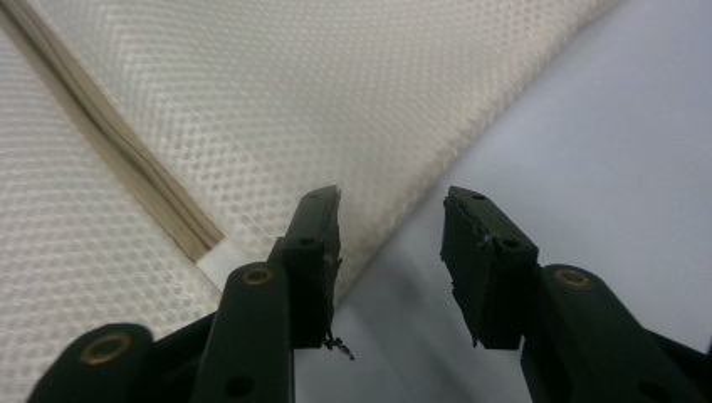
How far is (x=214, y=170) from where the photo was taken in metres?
0.128

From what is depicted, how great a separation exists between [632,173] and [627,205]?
1.5cm

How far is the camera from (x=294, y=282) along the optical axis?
73 mm

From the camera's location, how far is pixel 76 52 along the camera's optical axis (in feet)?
0.497

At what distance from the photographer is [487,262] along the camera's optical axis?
73 mm

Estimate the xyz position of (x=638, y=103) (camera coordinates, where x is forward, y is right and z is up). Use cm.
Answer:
(15.5, 12.2, 4.2)

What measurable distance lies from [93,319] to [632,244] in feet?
0.573

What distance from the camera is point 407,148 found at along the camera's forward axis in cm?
13.8

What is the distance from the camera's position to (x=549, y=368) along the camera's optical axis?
0.062 meters

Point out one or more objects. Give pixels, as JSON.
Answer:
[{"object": "mesh", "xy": [277, 101]}]

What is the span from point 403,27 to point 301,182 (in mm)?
96

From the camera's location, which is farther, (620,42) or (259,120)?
(620,42)

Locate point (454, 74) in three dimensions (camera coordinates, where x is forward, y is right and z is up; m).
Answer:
(0.155, 0.042, 0.054)

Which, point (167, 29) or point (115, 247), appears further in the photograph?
point (167, 29)

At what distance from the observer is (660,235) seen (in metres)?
0.134

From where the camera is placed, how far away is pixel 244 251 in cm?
10.2

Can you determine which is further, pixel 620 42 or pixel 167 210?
pixel 620 42

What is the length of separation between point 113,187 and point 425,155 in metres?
0.115
